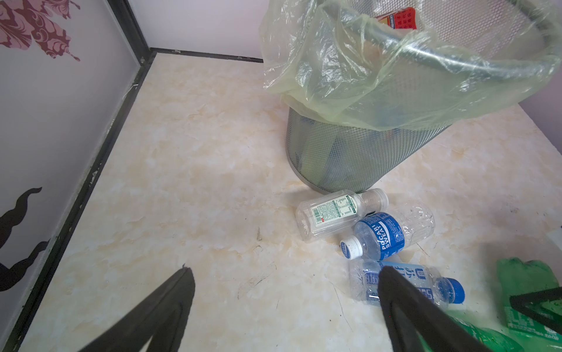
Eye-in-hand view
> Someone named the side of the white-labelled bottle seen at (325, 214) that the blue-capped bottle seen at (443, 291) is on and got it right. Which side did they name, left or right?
Right
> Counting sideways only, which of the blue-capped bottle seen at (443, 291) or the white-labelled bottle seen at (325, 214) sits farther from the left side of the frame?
The blue-capped bottle
